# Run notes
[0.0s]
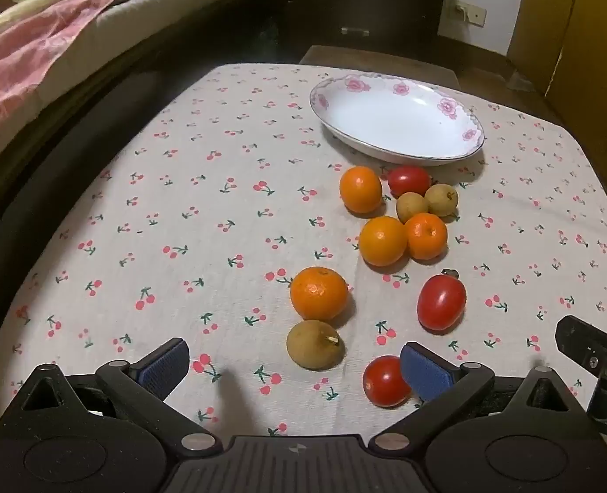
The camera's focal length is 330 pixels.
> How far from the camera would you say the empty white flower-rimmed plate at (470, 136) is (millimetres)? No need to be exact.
303
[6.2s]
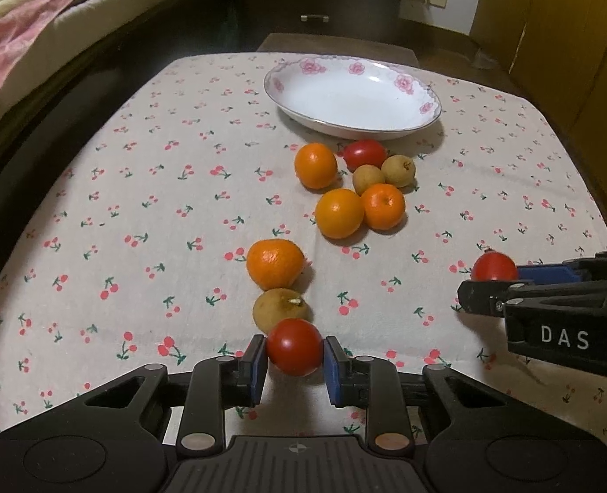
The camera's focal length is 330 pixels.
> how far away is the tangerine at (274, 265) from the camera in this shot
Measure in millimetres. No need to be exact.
186
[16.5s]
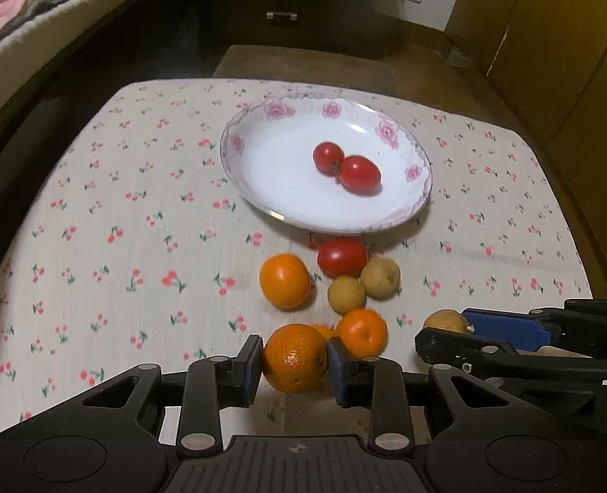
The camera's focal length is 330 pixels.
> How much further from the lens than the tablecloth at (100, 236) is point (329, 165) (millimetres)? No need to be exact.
46
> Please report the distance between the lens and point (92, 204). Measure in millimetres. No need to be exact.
248
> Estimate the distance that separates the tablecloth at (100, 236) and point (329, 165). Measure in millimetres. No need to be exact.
202
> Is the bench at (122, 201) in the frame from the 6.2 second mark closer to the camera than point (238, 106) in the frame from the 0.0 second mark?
yes
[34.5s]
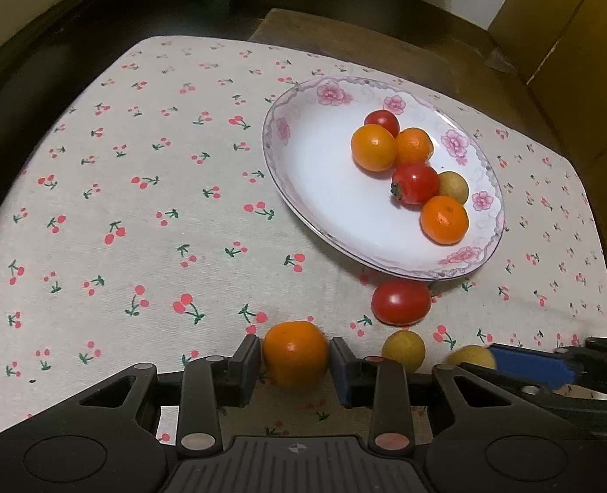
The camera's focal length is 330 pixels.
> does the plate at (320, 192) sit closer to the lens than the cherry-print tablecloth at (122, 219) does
no
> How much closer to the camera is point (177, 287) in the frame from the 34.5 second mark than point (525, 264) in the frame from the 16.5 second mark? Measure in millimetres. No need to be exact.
97
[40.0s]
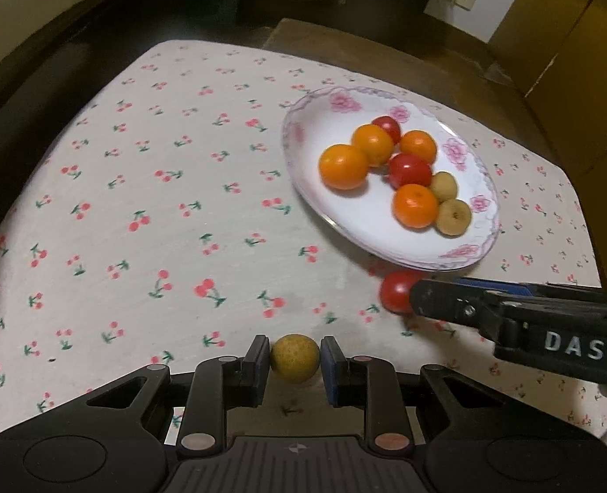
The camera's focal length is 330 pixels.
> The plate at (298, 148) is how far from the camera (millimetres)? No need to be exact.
234
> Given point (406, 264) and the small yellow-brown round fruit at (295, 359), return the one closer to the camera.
small yellow-brown round fruit at (295, 359)
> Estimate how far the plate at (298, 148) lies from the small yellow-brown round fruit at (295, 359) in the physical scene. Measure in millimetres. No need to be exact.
154
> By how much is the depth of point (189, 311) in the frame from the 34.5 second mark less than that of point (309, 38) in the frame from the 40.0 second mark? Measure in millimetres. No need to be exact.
228
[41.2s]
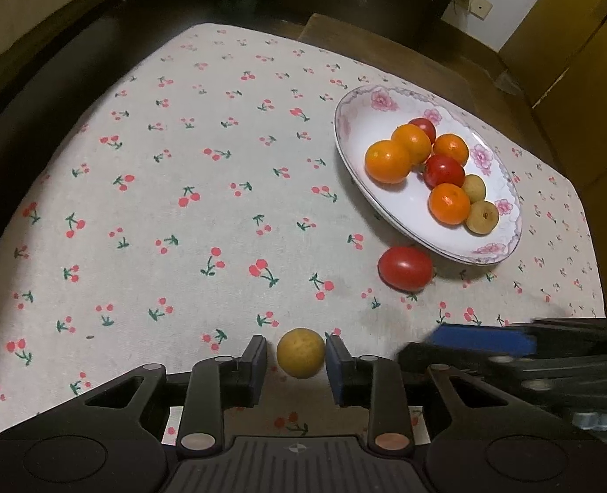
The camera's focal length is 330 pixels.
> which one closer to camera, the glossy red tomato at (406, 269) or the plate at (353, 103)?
glossy red tomato
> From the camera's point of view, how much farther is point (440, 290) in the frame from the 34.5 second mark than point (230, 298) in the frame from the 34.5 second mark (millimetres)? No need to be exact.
30
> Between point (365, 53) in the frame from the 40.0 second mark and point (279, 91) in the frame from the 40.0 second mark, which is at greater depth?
point (365, 53) in the frame from the 40.0 second mark
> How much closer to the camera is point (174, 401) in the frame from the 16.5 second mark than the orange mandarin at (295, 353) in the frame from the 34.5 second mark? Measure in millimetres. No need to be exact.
47
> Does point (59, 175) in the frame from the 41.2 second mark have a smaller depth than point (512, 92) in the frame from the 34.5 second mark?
yes
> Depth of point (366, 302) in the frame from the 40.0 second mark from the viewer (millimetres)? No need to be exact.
209
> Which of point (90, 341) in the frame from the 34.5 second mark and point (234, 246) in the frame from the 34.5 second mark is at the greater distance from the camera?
point (234, 246) in the frame from the 34.5 second mark
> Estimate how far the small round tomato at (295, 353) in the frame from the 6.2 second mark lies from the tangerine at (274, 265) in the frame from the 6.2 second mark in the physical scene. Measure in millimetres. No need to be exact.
62
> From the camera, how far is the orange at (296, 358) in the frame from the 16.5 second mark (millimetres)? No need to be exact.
135
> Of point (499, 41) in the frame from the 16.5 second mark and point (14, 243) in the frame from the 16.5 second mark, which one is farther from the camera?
point (499, 41) in the frame from the 16.5 second mark
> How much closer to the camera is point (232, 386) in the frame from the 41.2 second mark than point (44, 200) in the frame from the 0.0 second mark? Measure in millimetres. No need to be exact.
133
